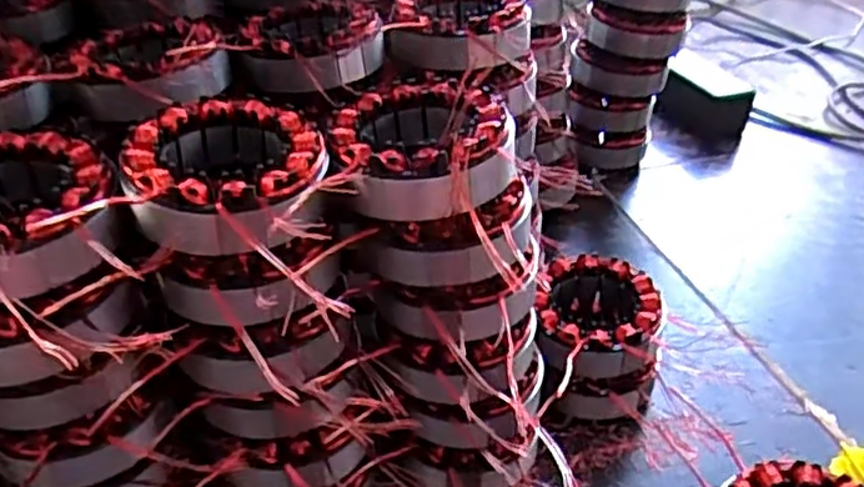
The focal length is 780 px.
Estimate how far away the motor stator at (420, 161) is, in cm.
36.6
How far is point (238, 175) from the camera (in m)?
0.327
